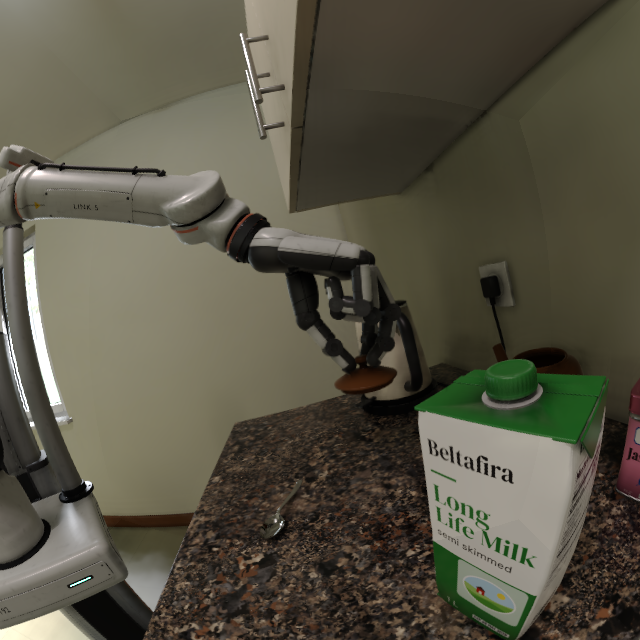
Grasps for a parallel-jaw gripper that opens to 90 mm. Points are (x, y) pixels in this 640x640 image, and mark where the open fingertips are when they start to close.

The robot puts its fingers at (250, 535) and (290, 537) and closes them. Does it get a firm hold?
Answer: Yes

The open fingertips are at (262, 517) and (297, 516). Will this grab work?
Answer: Yes

